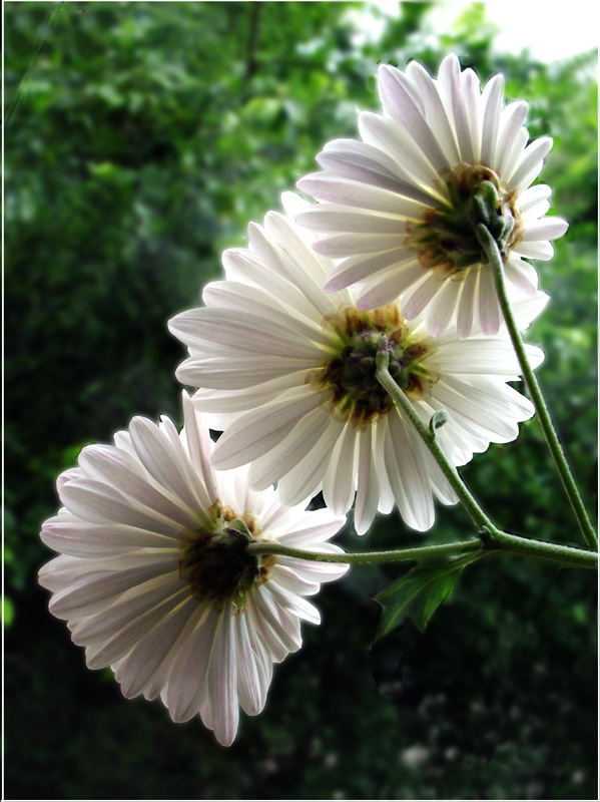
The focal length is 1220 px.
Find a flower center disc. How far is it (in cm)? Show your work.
Location: (363, 367)
Edge pixels: (332, 413), (405, 322)
Apparent size = sqrt((405 - 332)^2 + (413 - 322)^2) = 117 px
Physical size ≈ 1.9 cm
Depth = focal length * physical size / apparent size = 1220 * 1.9 / 117 = 19.8 cm
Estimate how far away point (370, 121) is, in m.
0.185
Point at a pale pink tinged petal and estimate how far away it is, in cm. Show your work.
Location: (237, 334)
Edge pixels: (171, 322), (318, 350)
Apparent size = sqrt((318 - 171)^2 + (350 - 322)^2) = 150 px
Physical size ≈ 2.3 cm
Depth = focal length * physical size / apparent size = 1220 * 2.3 / 150 = 18.7 cm
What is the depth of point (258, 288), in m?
0.193
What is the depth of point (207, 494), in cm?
19.8
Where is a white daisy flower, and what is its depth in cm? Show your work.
Location: (332, 383)
Edge pixels: (181, 314), (485, 449)
Apparent size = sqrt((485 - 181)^2 + (449 - 314)^2) = 333 px
Physical size ≈ 5.4 cm
Depth = focal length * physical size / apparent size = 1220 * 5.4 / 333 = 19.8 cm
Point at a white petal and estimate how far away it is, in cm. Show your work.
Location: (223, 680)
Edge pixels: (223, 745), (225, 604)
Apparent size = sqrt((225 - 223)^2 + (745 - 604)^2) = 141 px
Physical size ≈ 2.3 cm
Depth = focal length * physical size / apparent size = 1220 * 2.3 / 141 = 19.9 cm
